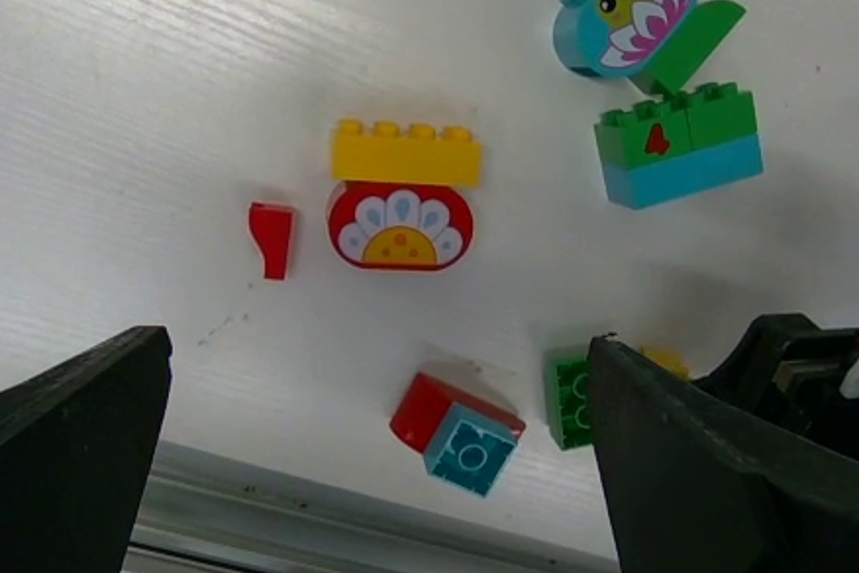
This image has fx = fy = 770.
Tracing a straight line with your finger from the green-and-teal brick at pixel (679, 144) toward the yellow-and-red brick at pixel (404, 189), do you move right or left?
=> left
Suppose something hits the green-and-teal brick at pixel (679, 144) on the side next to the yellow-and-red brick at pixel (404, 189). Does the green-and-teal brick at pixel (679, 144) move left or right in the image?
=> right
